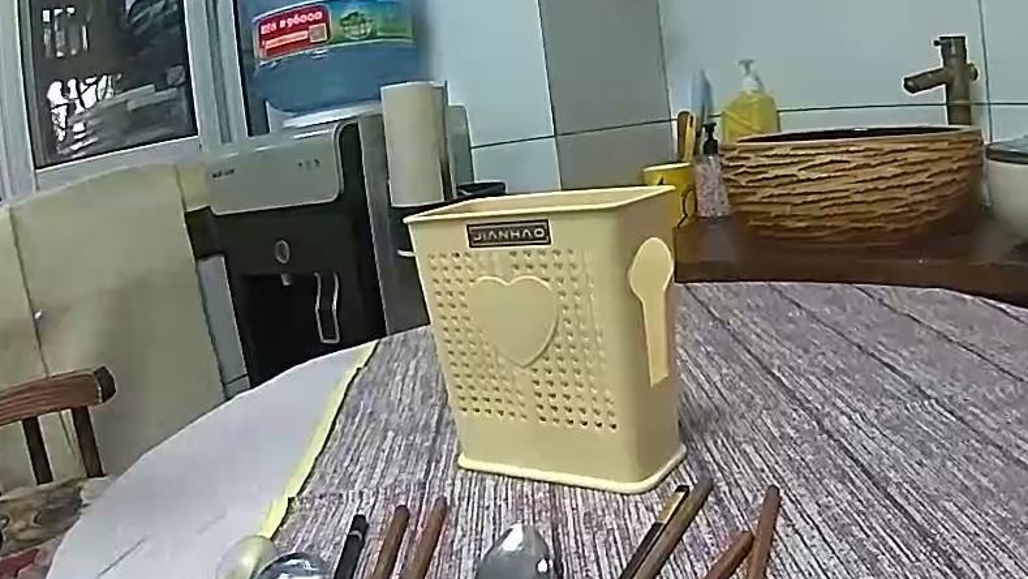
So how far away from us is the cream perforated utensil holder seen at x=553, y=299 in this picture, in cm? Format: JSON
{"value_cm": 40.7}
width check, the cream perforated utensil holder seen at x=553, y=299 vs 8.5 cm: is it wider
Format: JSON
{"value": true}
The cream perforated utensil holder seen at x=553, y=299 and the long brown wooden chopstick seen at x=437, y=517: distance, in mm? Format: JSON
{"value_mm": 131}
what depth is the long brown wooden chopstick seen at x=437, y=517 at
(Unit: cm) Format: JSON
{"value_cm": 41.5}
